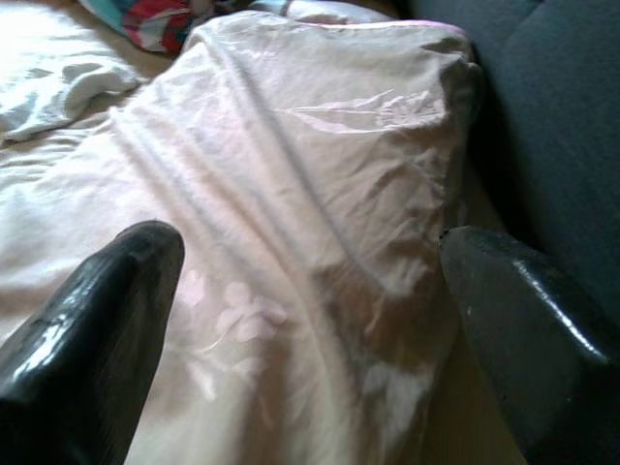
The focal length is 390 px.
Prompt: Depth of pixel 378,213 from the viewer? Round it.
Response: About 0.26m

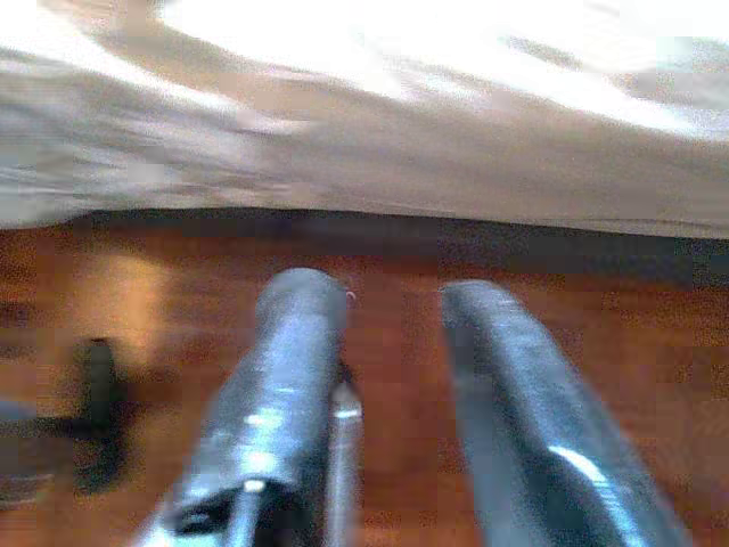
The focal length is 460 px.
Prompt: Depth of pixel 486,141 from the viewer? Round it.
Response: About 0.33m

